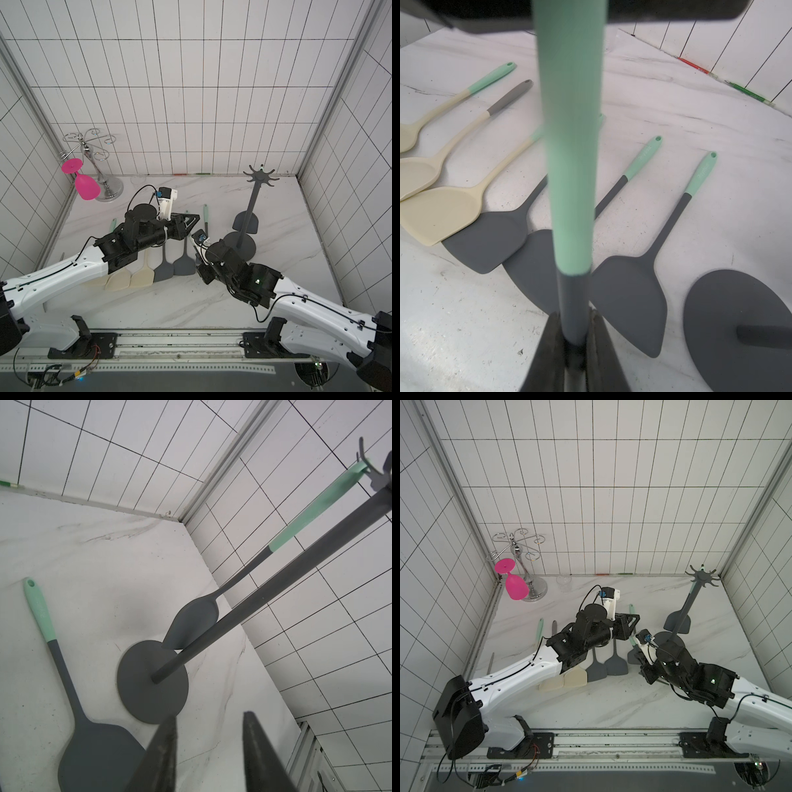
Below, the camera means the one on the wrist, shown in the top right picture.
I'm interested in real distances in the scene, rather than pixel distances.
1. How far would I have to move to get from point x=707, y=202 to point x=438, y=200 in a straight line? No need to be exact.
39 cm
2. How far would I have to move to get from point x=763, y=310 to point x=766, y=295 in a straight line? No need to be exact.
2 cm
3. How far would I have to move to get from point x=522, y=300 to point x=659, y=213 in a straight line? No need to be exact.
22 cm
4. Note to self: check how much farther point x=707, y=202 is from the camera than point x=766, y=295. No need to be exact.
5 cm
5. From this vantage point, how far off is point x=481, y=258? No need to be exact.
23 cm
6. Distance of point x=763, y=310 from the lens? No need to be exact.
30 cm
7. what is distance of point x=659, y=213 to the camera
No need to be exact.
34 cm
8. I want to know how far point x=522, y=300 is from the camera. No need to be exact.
26 cm
